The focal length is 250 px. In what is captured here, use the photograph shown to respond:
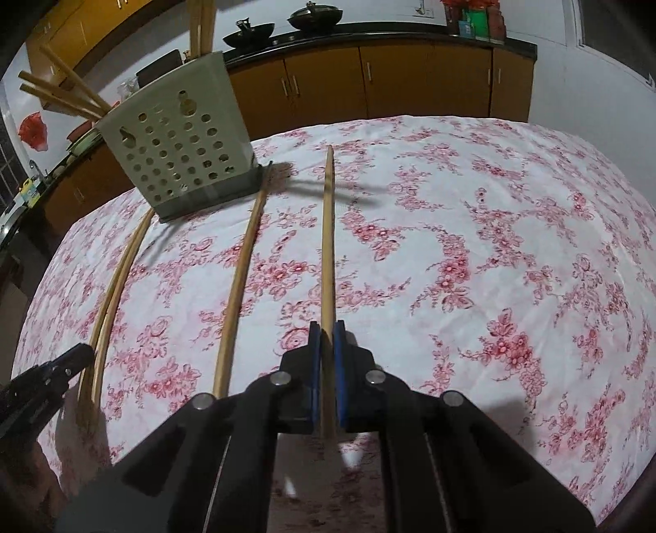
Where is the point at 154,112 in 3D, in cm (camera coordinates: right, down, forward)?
(-14.6, -13.1, 14.6)

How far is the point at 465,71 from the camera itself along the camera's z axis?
0.925m

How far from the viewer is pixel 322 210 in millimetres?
199

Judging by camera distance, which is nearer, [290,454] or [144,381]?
[290,454]

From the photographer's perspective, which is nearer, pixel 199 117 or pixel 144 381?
pixel 144 381

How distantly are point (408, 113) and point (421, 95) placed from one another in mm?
140

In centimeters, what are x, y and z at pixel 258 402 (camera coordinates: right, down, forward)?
(-2.0, 4.1, 6.7)

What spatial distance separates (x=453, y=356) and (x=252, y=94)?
1414 millimetres

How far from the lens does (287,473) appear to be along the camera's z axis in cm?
9.0

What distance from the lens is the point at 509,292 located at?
125 millimetres

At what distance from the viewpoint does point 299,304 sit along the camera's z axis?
0.149 metres

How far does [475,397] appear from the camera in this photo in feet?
0.316

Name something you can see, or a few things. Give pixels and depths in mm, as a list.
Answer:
- round table (512,229): 155 mm
- pale perforated utensil holder (180,151): 185 mm

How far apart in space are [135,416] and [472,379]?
0.208 metres

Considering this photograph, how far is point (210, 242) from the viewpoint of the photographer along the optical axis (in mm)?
200

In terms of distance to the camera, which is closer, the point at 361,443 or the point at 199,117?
the point at 361,443

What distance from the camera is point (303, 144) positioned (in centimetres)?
28.8

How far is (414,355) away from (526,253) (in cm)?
11.5
